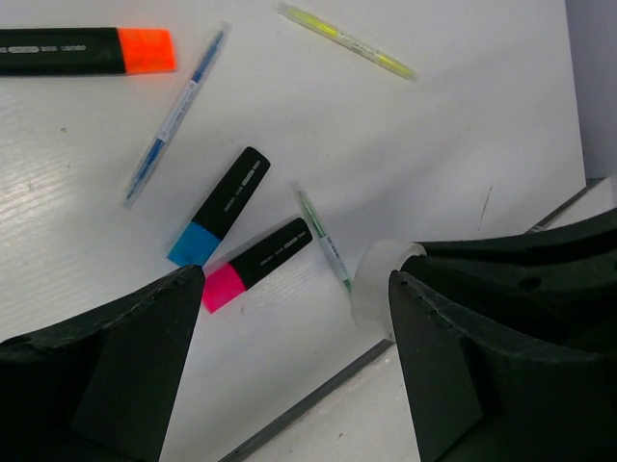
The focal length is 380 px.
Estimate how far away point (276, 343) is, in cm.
32.8
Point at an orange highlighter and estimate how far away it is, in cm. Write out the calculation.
Pixel: (88, 50)
Opposite edges: (87, 28), (88, 74)
Apparent size = √((88 − 87)² + (74 − 28)²) = 46 px
Real size ≈ 2.6 cm
Depth = focal length × real size / apparent size = 380 × 2.6 / 46 = 21.5 cm
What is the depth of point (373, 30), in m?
0.346
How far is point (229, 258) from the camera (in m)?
0.300
